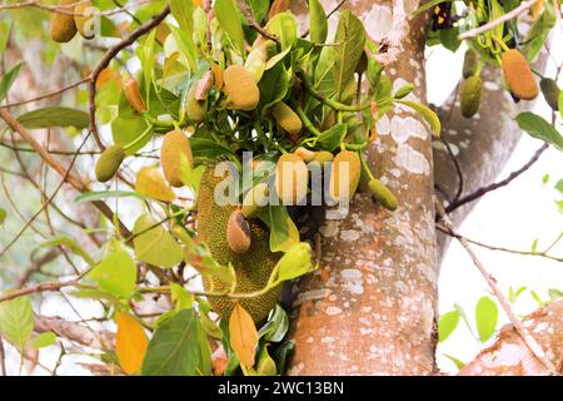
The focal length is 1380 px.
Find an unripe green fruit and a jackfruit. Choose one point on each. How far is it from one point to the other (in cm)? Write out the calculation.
Unripe green fruit: at (174, 156), depth ≈ 223.5 cm
Jackfruit: at (243, 262), depth ≈ 242.9 cm
Offset across the image ≈ 21.0 cm
Depth offset = 242.9 - 223.5 = 19.4 cm
Distance = √(offset across the image² + depth offset²) = √(21.0² + 19.4²) = 28.6 cm
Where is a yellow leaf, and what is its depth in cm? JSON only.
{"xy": [243, 336], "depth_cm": 231.2}
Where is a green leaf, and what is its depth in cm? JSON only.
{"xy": [347, 49], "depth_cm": 238.7}
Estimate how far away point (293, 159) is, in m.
2.294
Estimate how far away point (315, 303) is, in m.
2.444
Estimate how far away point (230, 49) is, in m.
2.440
